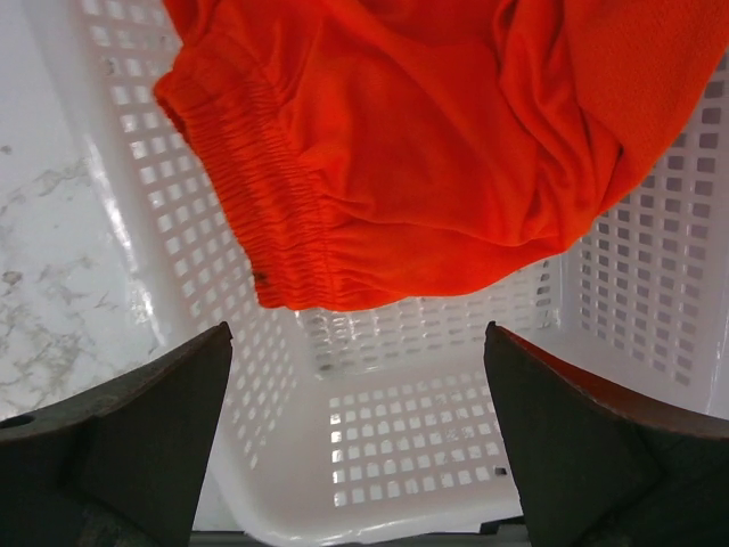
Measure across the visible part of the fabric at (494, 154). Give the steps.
Real span ~ 20.8 cm
Opposite edges: (199, 154), (658, 154)
Span in the image = 658 - 199 = 459 px
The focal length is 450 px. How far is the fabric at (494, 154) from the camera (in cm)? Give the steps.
Distance from the camera = focal length * real span / span in the image = 450 * 20.8 / 459 = 20.4 cm
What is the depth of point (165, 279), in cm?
18.6
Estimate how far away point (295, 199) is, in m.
0.214
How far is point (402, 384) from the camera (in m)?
0.312
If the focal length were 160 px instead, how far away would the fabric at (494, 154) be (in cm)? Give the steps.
Distance from the camera = focal length * real span / span in the image = 160 * 20.8 / 459 = 7.3 cm
